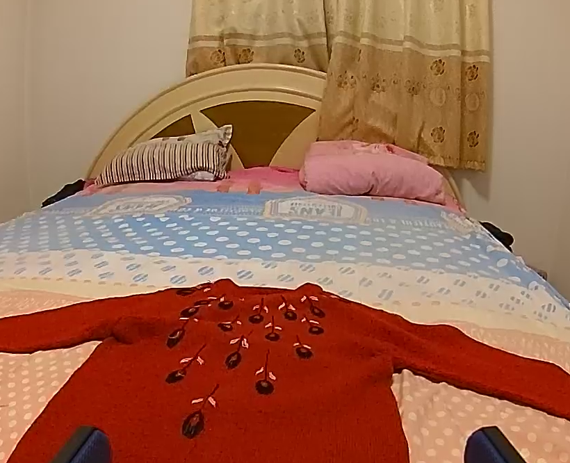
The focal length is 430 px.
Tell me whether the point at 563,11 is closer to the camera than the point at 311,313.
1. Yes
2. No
2. No
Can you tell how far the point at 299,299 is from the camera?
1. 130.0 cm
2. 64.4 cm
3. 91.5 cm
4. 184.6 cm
2. 64.4 cm
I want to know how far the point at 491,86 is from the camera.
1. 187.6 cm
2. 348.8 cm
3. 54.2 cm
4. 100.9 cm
1. 187.6 cm
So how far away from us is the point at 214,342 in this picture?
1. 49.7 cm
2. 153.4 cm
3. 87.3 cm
1. 49.7 cm
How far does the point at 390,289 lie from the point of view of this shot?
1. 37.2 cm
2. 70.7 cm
2. 70.7 cm
